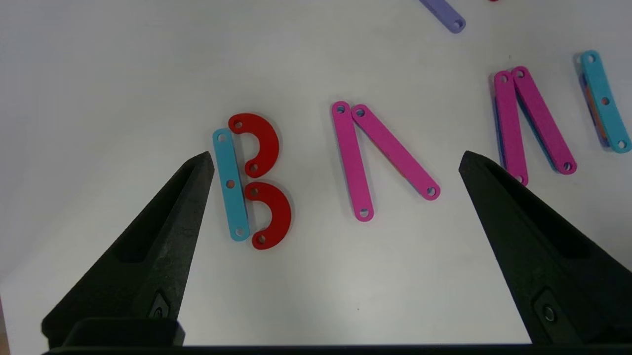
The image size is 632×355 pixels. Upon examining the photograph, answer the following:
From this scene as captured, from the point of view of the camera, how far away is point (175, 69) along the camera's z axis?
361 millimetres

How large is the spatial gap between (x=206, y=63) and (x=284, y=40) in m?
0.093

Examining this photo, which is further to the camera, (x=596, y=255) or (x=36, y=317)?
(x=36, y=317)

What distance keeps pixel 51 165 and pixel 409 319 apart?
423 mm

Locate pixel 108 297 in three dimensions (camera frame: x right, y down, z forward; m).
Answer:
(-0.043, 0.026, 0.066)

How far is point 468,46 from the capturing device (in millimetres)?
364

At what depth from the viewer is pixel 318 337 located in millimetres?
329

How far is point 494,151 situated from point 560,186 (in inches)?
3.20

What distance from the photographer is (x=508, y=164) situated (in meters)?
0.340

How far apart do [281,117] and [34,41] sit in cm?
30.4

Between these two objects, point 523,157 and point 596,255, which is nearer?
point 596,255

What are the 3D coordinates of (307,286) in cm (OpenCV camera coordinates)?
(-0.5, 11.7, 33.4)

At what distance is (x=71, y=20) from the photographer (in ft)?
1.213

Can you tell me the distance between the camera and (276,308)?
332mm

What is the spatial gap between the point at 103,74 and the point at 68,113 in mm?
59

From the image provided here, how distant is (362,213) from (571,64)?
29.7cm

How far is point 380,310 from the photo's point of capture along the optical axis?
33.2 centimetres

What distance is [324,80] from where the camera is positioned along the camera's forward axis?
14.13 inches

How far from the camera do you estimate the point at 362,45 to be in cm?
36.4

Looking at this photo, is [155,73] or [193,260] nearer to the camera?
[193,260]

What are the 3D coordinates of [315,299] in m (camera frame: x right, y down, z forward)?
(0.003, 0.131, 0.333)
